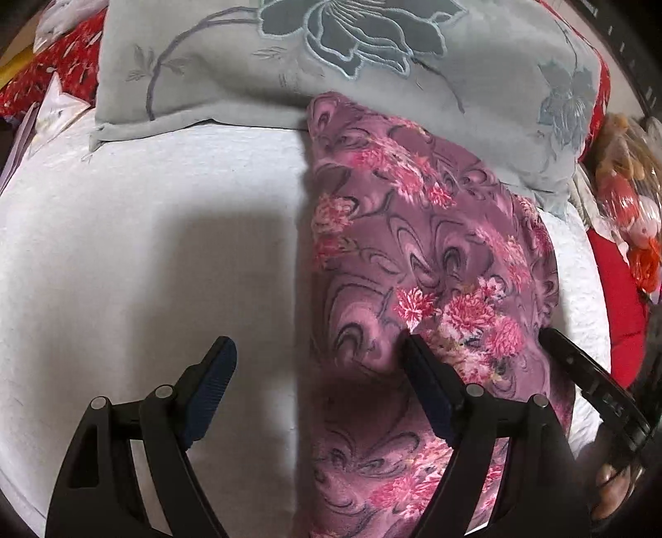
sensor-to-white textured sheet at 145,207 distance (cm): 15.7
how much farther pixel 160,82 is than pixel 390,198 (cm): 3.2
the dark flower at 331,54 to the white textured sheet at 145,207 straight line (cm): 18.8
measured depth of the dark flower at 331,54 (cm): 14.8
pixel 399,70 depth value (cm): 15.4
